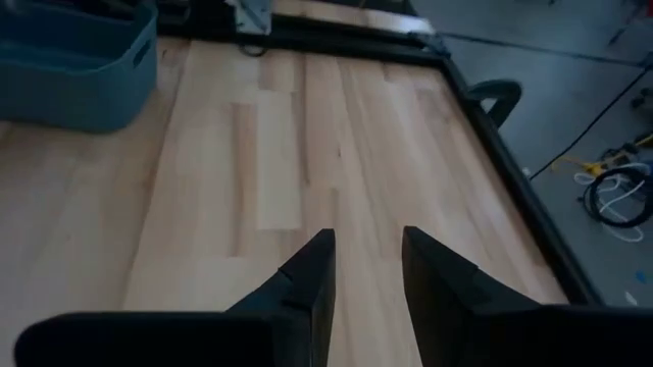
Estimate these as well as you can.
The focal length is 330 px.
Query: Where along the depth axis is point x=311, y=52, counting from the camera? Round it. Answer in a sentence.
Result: Its depth is about 50 cm.
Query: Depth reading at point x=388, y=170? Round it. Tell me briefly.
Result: 38 cm, roughly.
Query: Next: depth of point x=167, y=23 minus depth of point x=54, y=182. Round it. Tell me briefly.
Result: Roughly 16 cm farther from the camera.
